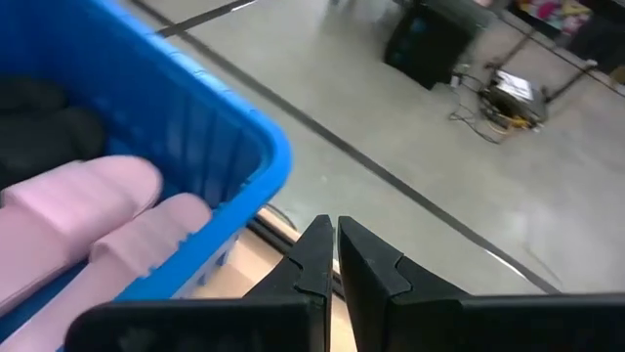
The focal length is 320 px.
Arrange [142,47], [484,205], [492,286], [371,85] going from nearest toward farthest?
[142,47], [492,286], [484,205], [371,85]

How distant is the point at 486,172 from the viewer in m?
2.060

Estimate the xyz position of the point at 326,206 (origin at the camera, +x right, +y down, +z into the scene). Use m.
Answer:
(0.075, 0.161, 1.523)

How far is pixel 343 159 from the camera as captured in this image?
1724mm

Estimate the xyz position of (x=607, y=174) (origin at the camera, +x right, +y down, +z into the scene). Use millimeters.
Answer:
(2353, 14, 2494)

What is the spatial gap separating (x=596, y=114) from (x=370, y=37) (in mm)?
2419

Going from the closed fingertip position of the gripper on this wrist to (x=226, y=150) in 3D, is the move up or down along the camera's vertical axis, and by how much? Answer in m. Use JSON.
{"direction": "up", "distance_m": 0.041}

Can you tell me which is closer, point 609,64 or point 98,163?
point 98,163

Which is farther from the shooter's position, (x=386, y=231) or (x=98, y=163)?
(x=386, y=231)

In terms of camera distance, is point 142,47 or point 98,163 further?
point 98,163

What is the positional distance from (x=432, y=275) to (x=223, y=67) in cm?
194.8

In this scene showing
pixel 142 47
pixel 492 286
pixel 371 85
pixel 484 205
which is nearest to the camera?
pixel 142 47

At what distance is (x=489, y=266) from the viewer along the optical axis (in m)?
1.599

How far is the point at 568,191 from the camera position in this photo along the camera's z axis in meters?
2.205

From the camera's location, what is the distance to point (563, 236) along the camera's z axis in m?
1.915

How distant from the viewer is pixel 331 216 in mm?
1498

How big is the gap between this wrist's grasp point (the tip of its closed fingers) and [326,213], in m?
1.404

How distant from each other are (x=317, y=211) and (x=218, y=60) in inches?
42.41

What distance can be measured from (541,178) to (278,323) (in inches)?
106.26

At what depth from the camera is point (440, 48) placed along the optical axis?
219.8 cm

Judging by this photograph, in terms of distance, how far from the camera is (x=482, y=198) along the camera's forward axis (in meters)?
1.894

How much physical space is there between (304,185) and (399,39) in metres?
1.428

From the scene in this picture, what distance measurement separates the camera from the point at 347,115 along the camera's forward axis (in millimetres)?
1940

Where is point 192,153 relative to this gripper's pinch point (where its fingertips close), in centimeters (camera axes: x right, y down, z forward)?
(-14.2, -4.1, 24.6)

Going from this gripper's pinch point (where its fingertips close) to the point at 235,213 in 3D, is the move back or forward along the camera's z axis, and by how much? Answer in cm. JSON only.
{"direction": "forward", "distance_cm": 11.0}

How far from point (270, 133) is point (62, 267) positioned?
24.4 centimetres

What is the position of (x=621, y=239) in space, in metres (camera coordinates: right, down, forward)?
(2.018, 0.430, 2.048)
